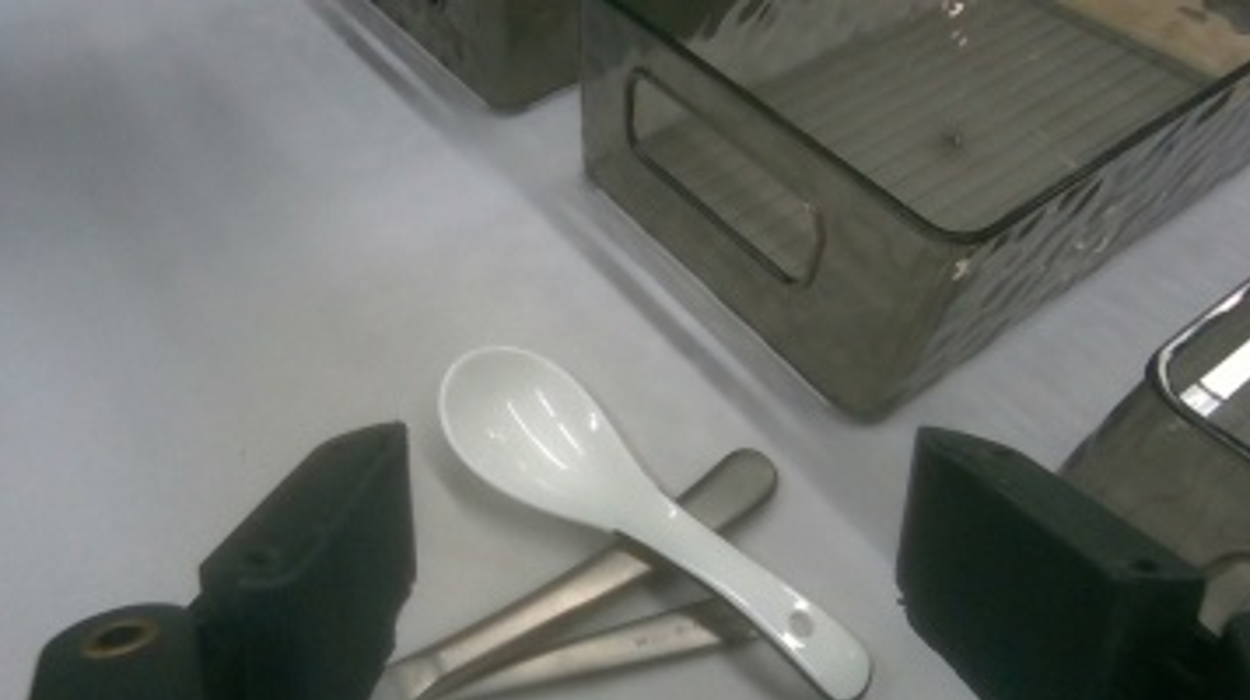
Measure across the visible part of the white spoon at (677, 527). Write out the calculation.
Physical size ≈ 13.0 cm
Edges: (449, 376), (866, 653)
Size in pixels = √((866 − 449)² + (653 − 376)²) = 501 px
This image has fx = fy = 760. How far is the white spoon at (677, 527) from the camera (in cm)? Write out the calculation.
Depth = focal length × physical size / size in pixels = 760 × 13.0 / 501 = 19.7 cm
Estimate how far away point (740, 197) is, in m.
0.27
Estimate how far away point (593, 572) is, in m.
0.20
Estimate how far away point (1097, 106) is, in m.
0.31
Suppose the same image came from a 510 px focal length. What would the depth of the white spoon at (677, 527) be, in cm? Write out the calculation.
Depth = focal length × physical size / size in pixels = 510 × 13.0 / 501 = 13.2 cm
